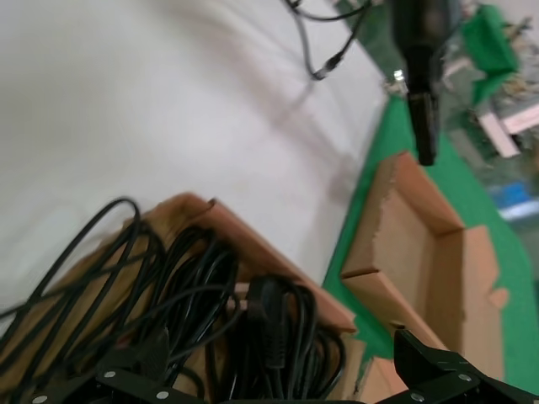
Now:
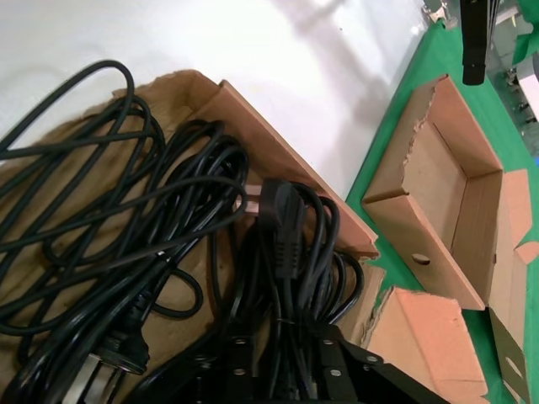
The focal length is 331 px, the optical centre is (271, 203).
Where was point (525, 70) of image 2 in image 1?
[483, 110]
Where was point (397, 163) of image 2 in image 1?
[368, 241]
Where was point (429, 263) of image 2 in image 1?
[404, 327]
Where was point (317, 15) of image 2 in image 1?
[289, 108]
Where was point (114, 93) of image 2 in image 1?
[124, 223]
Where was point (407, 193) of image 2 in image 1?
[377, 270]
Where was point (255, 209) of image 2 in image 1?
[244, 306]
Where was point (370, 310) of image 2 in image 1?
[354, 383]
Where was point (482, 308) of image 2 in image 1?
hidden
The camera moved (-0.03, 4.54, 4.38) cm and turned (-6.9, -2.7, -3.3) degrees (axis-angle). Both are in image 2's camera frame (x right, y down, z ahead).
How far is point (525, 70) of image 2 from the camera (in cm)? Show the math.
Match in image 1: (483, 110)
Lens distortion: small
Without the rotation = (483, 110) rotated by (6.9, 2.7, 3.3) degrees = (522, 75)
Disparity in y = 75 - 70 = 5 px, too small to triangulate
Depth by eye ≈ 390.6 cm
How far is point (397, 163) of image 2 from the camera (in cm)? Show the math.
Match in image 1: (368, 241)
Lens distortion: small
Without the rotation = (368, 241) rotated by (6.9, 2.7, 3.3) degrees = (383, 207)
Disparity in y = 207 - 163 = 44 px
Pixels from centre = 207 - 203 = 4 px
Depth = (focal length * move down - pixels from centre * move ahead) / disparity = (331 * 4.54 - 4 * 4.38) / 44 = (1502.74 - 17.52) / 44 = 1485.22 / 44 = 33.8 cm
